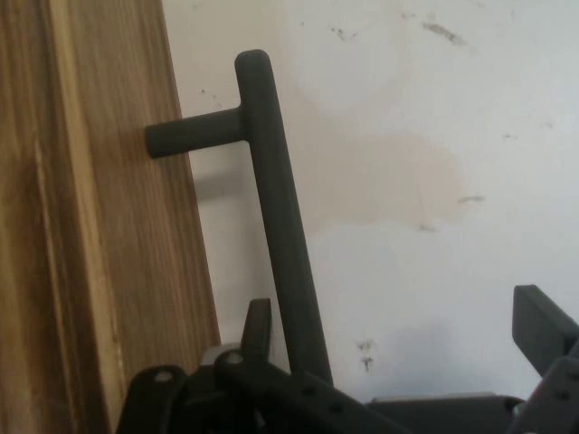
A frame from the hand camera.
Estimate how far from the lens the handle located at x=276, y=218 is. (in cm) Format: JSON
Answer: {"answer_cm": 21.0}
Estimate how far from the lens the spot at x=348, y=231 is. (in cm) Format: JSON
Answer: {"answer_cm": 27.4}
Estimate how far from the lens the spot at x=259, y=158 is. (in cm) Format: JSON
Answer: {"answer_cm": 21.4}
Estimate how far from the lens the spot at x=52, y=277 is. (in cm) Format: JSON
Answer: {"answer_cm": 15.0}
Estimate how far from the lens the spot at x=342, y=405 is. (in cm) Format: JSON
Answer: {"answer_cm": 10.2}
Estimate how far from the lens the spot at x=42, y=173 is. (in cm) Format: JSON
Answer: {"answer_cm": 15.4}
